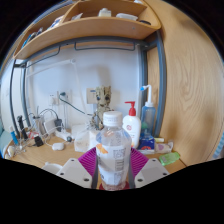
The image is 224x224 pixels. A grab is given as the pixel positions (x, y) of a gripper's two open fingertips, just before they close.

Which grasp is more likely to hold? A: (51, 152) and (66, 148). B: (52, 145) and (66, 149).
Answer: B

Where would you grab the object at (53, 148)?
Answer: [[51, 148], [66, 145]]

